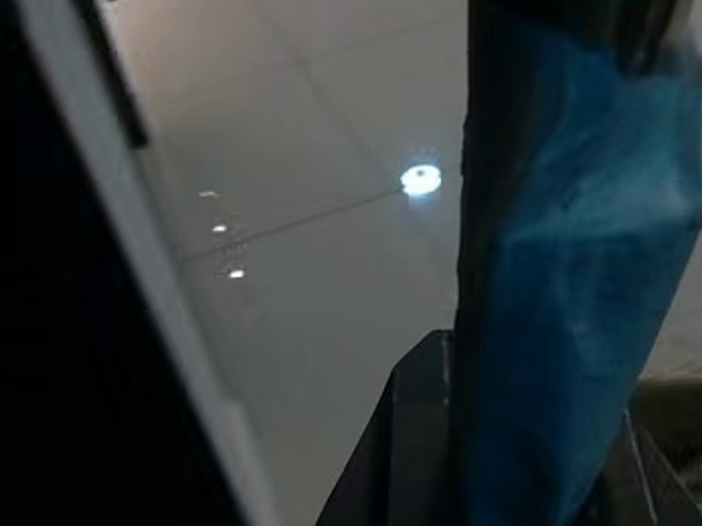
1. I want to know how far pixel 652,268 is from the camera.
5.7 cm.
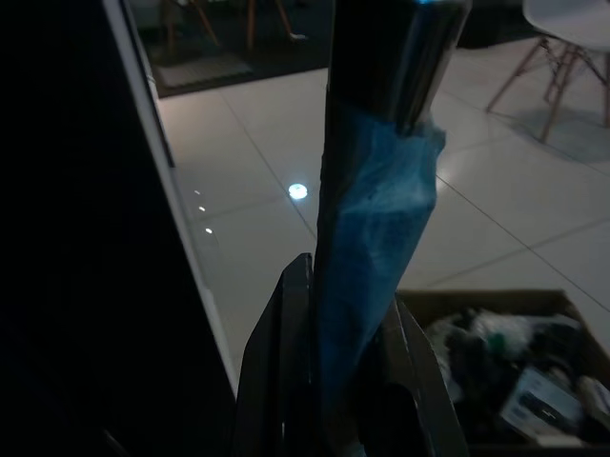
2. I want to know how far pixel 306,330 is from the camera.
7.1 cm.
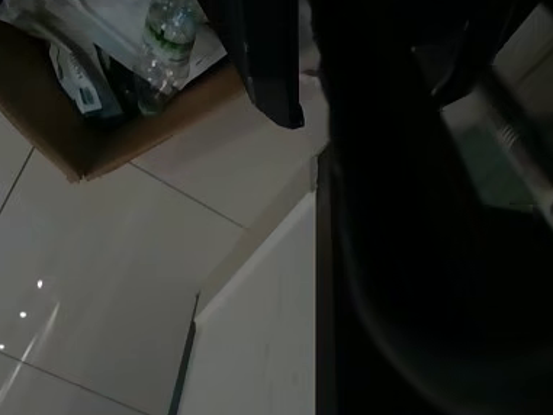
3. I want to know how far pixel 183,37 is from the camera.
59.3 cm.
